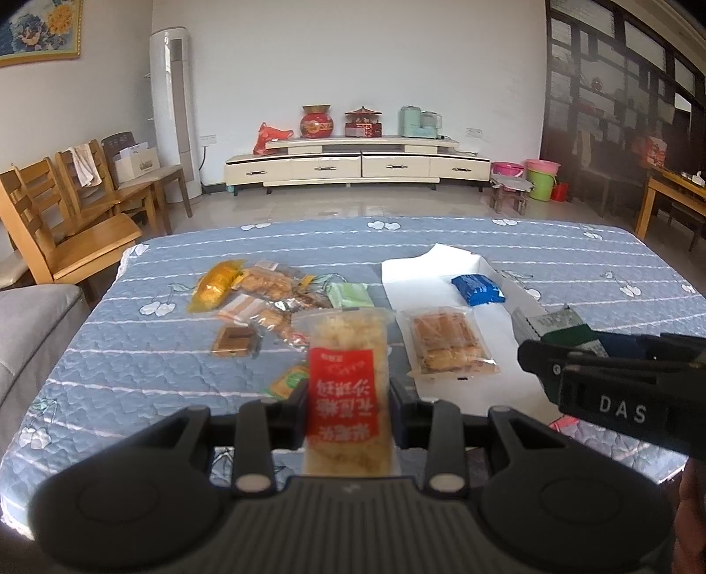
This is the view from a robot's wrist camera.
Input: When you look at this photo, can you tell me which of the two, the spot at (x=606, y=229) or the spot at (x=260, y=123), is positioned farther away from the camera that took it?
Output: the spot at (x=260, y=123)
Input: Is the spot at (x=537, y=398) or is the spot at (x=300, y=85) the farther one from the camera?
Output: the spot at (x=300, y=85)
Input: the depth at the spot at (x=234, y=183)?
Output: around 8.3ft
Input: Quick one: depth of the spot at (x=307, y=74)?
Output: around 7.2ft
